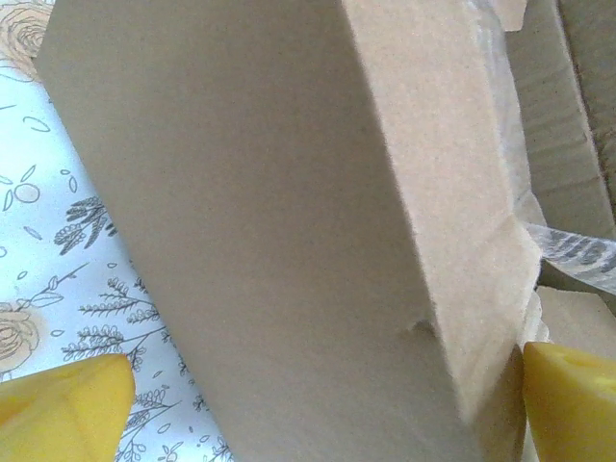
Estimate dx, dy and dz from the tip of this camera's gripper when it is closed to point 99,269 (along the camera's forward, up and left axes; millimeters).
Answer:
(91, 16, 107)

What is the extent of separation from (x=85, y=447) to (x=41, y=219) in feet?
0.441

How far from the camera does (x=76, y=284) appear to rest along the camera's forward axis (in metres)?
0.177

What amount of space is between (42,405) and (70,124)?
13.9 centimetres

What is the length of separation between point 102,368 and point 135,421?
124mm

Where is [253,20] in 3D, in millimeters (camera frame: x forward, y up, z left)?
(66, 38, 10)

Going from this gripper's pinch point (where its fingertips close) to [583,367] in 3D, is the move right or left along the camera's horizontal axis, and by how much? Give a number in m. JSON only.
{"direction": "right", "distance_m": 0.054}

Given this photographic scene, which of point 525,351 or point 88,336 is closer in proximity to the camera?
point 525,351

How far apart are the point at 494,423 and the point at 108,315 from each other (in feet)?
0.571

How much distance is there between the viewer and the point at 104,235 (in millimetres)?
188

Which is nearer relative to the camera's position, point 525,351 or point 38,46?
point 525,351

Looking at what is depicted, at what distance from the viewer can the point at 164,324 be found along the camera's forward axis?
0.197 meters

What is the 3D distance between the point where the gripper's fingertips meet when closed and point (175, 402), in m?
0.137

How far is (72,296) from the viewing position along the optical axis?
176mm

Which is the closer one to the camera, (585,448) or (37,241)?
(585,448)

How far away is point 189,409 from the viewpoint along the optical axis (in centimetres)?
19.9

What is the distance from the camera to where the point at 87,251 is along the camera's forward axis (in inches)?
7.18

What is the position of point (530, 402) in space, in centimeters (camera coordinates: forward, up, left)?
(8.5, -3.9, -5.0)

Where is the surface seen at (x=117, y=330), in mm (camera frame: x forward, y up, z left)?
(185, -49, 96)

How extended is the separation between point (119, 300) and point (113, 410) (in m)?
0.114

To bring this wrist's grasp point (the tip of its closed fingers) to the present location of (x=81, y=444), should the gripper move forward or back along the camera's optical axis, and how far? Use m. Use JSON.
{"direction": "back", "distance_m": 0.019}

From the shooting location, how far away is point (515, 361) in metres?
0.088

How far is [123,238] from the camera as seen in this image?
7.03 inches

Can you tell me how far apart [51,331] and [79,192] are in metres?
0.067

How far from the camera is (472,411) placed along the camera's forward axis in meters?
0.071
